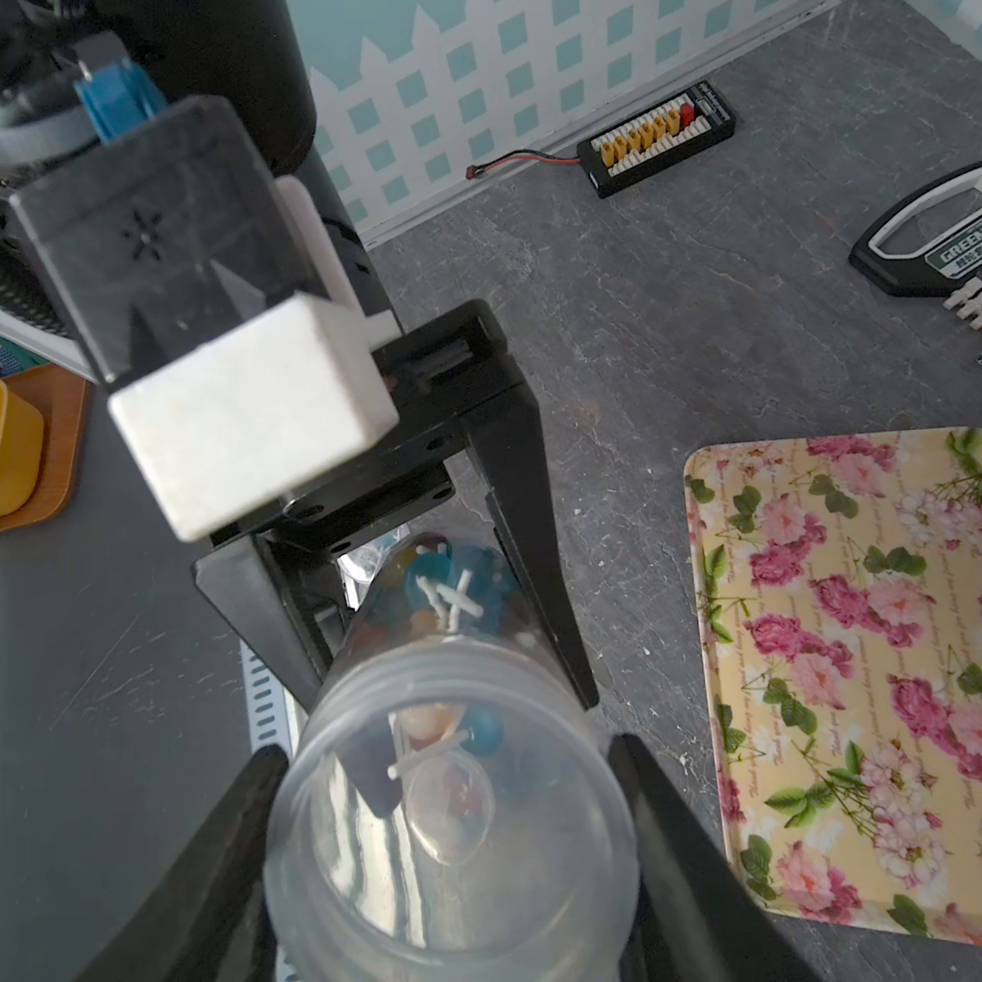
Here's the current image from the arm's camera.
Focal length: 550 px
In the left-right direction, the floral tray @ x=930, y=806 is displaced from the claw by 31.1 centimeters to the right.
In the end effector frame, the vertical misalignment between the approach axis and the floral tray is 24.1 centimeters down.
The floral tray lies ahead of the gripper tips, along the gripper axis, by 16.3 centimeters.
